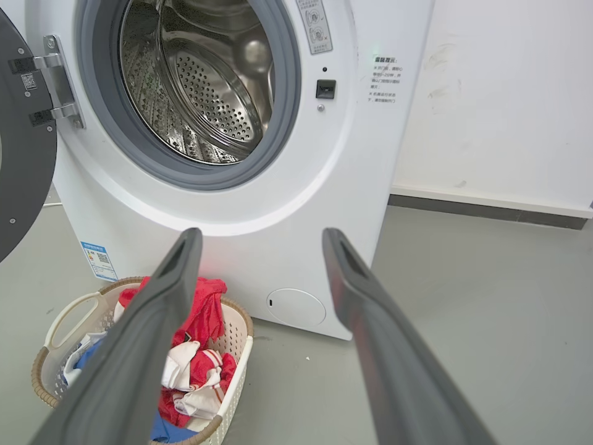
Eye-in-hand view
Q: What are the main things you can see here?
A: Washing machine, laundry basket, clothes, wall, floor and gripper fingers
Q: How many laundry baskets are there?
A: One
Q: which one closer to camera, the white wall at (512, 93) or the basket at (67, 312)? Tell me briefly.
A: Going with the basket.
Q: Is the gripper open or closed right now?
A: Open
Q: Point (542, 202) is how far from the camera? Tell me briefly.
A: Maybe 99.9 centimeters.
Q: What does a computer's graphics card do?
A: It processes and produces the images that are shown on the screen.
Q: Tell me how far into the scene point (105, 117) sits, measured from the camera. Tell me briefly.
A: 46.1 centimeters or so.
